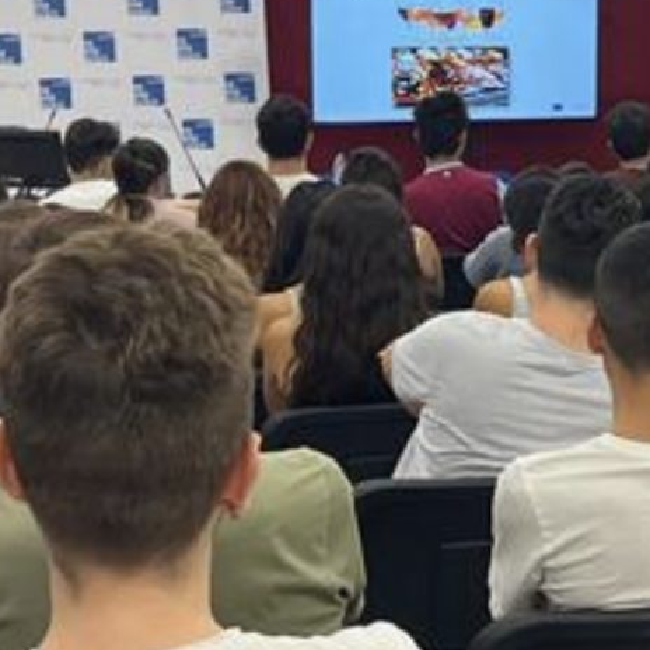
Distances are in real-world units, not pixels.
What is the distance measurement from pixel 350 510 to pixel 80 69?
24.3ft

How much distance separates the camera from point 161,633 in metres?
1.21

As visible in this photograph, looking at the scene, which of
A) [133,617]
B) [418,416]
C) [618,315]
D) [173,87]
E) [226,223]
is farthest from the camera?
[173,87]

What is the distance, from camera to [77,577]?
48.0 inches

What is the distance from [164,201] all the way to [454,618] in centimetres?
314

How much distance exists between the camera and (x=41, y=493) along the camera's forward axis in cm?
121

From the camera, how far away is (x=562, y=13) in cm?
982

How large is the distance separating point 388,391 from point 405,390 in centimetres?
54

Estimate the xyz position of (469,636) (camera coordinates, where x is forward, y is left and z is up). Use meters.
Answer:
(2.71, -0.24, -0.51)

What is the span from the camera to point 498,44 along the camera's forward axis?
9.70 meters

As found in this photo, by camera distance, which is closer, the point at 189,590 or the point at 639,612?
the point at 189,590

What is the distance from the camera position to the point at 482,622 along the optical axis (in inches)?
106

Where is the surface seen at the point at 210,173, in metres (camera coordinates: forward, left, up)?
(9.30, 0.63, 0.84)

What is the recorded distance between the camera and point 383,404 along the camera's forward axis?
3496 mm

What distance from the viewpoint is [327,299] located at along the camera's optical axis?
360cm

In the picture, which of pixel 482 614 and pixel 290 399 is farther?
pixel 290 399

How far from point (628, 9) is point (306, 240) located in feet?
22.2

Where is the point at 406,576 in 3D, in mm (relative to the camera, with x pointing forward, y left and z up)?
(2617, -129, -396)

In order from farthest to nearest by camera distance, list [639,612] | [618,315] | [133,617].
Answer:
[618,315], [639,612], [133,617]

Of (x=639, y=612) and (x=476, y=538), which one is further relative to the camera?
(x=476, y=538)

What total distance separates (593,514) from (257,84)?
7469 mm

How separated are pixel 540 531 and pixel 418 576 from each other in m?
0.46

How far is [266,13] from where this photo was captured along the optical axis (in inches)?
378
